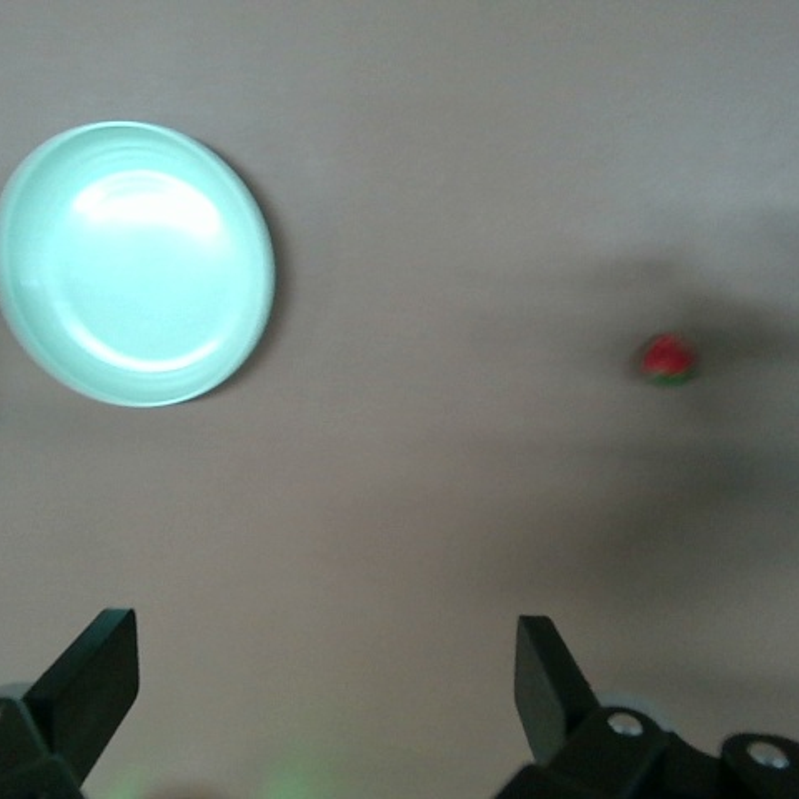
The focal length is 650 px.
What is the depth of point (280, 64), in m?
0.435
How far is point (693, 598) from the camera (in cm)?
52.0
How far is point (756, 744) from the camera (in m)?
0.097
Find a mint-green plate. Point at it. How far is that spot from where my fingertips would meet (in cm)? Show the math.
Where the fingertips would meet: at (327, 650), depth ≈ 16.4 cm
Mint-green plate: at (132, 258), depth ≈ 47.1 cm
Forward = object depth - fingertip depth = 47.1 - 16.4 = 30.7 cm
Right of the fingertips ≈ -16.2 cm
Down from the fingertips ≈ -17.1 cm
Distance = √(forward² + right² + down²) = √(30.7² + (-16.2)² + (-17.1)²) = 38.7 cm
